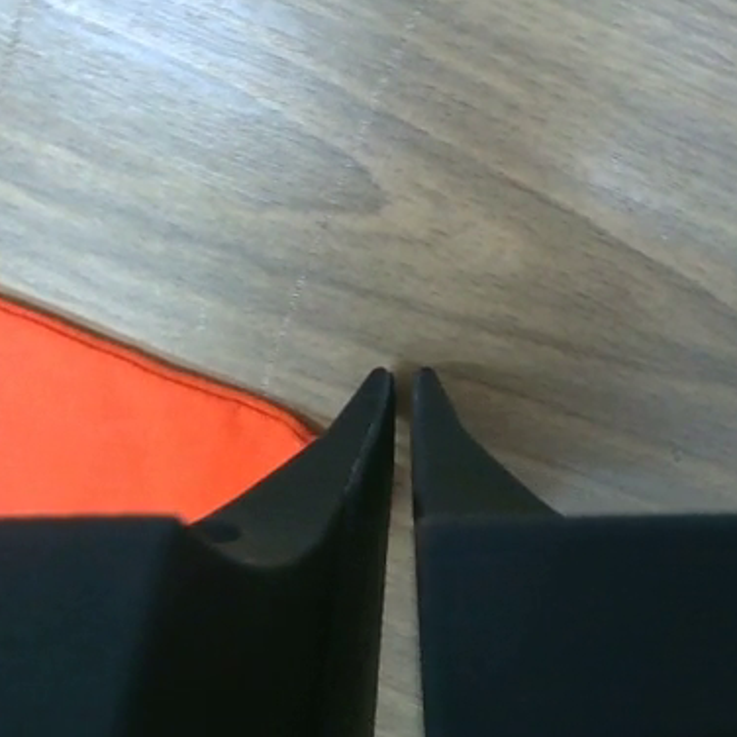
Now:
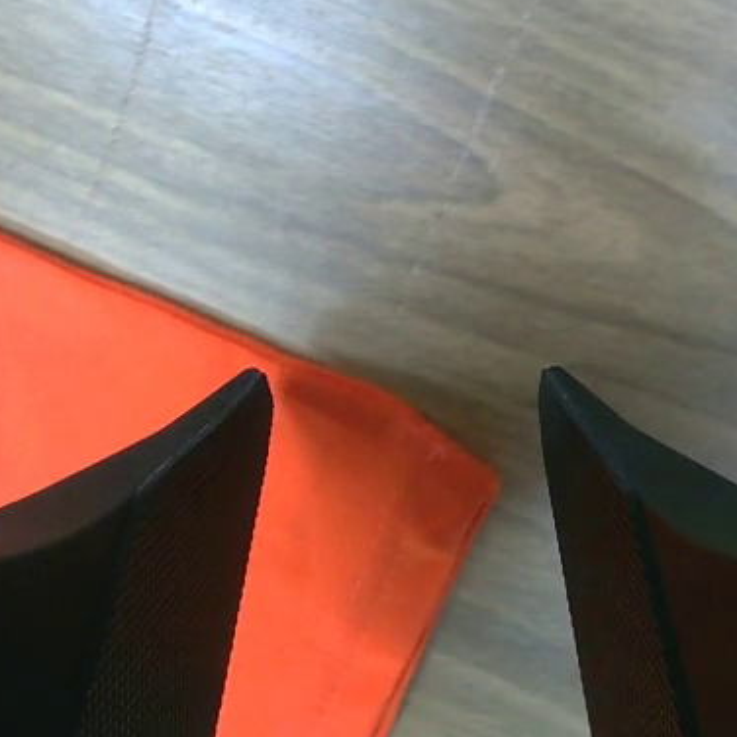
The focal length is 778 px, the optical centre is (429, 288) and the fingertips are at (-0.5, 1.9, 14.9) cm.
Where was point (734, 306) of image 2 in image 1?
[612, 315]
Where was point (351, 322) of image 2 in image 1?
[237, 333]
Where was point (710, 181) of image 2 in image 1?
[588, 192]
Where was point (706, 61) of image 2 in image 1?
[582, 75]
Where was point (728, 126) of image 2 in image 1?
[604, 139]
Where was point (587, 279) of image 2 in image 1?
[472, 289]
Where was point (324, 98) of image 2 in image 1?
[204, 105]
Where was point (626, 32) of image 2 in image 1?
[506, 45]
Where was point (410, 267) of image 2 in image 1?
[295, 278]
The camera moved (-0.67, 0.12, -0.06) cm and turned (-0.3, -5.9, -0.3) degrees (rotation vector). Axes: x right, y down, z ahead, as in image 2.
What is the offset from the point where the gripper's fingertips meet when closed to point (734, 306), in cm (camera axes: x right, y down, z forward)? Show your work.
Same point in image 1: (612, 315)
Lens distortion: small
With the camera's turn undone = (612, 315) rotated by (0.3, 5.9, 0.3) degrees = (699, 313)
Shift in x = 699 - 734 = -35 px
Pixels from centre = 699 - 429 = 270 px
Depth = (focal length · move right - pixels from centre · move ahead) / shift = (778 · (-0.67) - 270 · (-0.06)) / (-35) = (-521.26 - (-16.2)) / (-35) = -505.06 / (-35) = 14.4 cm
Right of the camera = (x - centre x) · depth / focal length = (734 - 429) · 14.4 / 778 = 5.6 cm
Down from the camera = (y - centre y) · depth / focal length = (306 - 288) · 14.4 / 778 = 0.3 cm
Offset = (right, down, depth) - fingertips = (5.6, 0.3, 14.4) - (-0.5, 1.9, 14.9) = (6.1, -1.6, -0.5) cm
Between the fingers? no
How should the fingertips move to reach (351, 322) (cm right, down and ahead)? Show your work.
Same point in image 1: (237, 333)
Lens distortion: small
With the camera's turn undone = (237, 333) rotated by (0.3, 5.9, 0.3) degrees = (320, 327)
Shift in x = 320 - 351 = -31 px
Pixels from centre = 320 - 429 = -109 px
Depth = (focal length · move right - pixels from centre · move ahead) / shift = (778 · (-0.67) - (-109) · (-0.06)) / (-31) = (-521.26 - 6.54) / (-31) = -527.8 / (-31) = 17.0 cm
Right of the camera = (x - centre x) · depth / focal length = (351 - 429) · 17.0 / 778 = -1.7 cm
Down from the camera = (y - centre y) · depth / focal length = (322 - 288) · 17.0 / 778 = 0.7 cm
Offset = (right, down, depth) - fingertips = (-1.7, 0.7, 17.0) - (-0.5, 1.9, 14.9) = (-1.2, -1.2, 2.1) cm
Between the fingers? no
